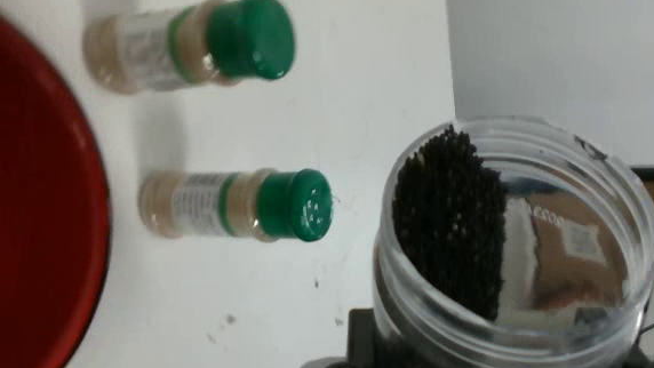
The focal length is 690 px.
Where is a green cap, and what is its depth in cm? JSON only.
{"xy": [249, 36], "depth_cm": 29.2}
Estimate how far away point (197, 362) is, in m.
0.418
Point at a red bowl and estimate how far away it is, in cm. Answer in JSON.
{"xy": [54, 207], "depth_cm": 28.0}
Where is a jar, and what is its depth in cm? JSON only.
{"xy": [220, 41], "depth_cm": 29.8}
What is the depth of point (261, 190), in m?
0.336
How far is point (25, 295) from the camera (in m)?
0.276
